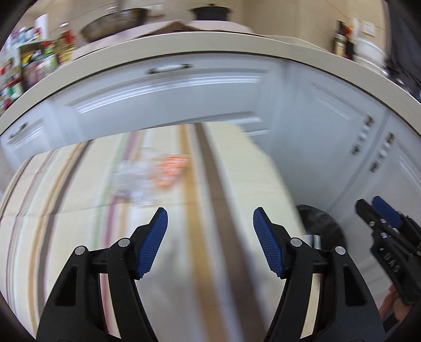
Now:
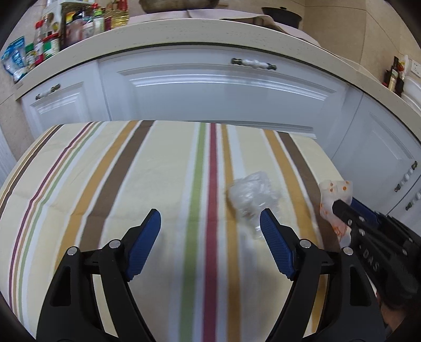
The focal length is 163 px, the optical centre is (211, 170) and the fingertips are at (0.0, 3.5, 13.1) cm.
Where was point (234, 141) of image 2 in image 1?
[148, 142]
